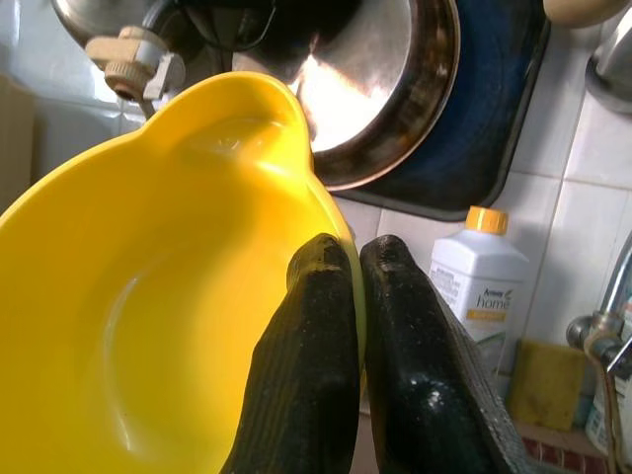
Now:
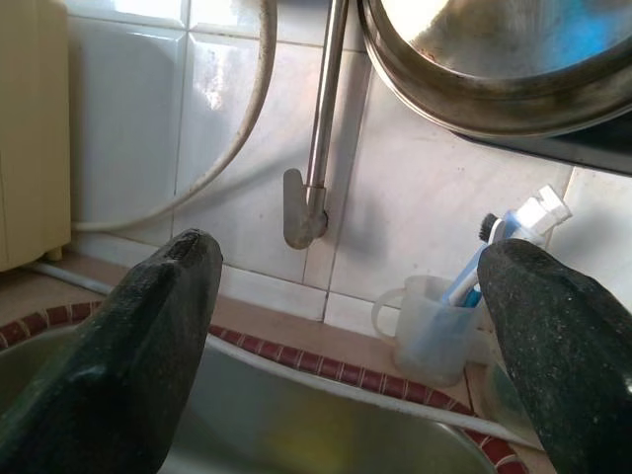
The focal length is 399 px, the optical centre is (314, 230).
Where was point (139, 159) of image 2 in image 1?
hidden
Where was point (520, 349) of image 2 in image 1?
on the gripper
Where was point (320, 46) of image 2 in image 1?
hidden
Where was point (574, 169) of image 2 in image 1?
[382, 211]
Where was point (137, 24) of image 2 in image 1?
[87, 105]
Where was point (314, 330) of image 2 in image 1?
hidden
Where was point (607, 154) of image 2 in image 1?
[391, 200]
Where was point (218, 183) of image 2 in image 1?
hidden
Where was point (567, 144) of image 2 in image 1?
[366, 193]
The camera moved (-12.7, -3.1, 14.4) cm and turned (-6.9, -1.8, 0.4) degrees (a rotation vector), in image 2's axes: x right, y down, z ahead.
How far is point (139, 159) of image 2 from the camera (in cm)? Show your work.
In image 1: hidden, so can't triangulate
Estimated depth ≈ 44.5 cm
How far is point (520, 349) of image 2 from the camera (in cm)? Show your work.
In image 1: it moves with the camera, so can't triangulate
Estimated depth ≈ 8.3 cm
